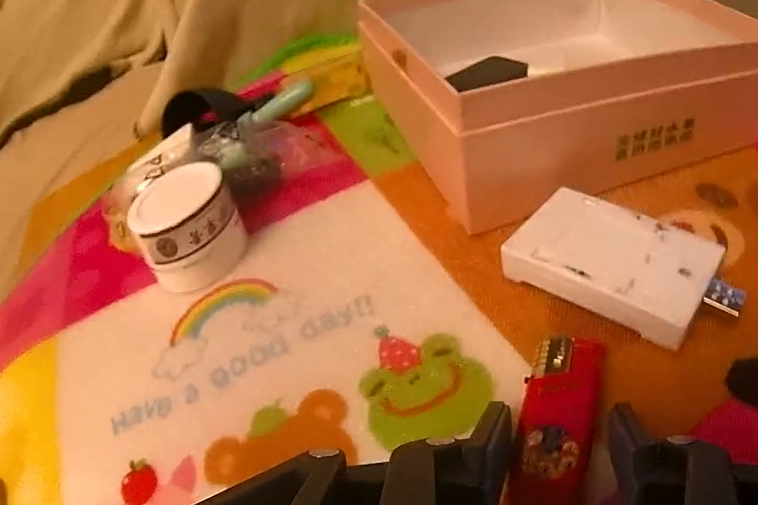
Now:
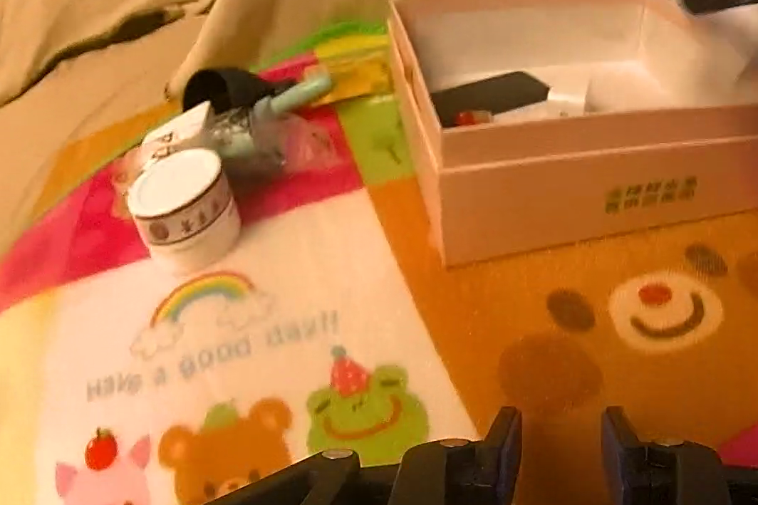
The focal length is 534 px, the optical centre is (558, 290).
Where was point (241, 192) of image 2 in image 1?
[242, 204]
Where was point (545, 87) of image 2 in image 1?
[523, 65]
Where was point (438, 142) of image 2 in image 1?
[455, 106]
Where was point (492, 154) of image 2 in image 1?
[508, 113]
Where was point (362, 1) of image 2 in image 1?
[320, 16]
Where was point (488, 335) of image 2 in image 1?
[530, 290]
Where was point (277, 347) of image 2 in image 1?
[315, 339]
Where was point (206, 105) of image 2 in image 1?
[189, 127]
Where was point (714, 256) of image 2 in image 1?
[722, 190]
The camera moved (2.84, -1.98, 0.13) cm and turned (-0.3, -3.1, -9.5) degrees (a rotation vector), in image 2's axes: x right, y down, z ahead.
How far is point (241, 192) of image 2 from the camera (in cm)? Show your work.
In image 1: (242, 204)
Lens distortion: too large to triangulate
Depth by eye ≈ 25.6 cm
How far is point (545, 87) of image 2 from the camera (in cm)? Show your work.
In image 1: (523, 65)
Lens distortion: too large to triangulate
Depth by eye ≈ 34.9 cm
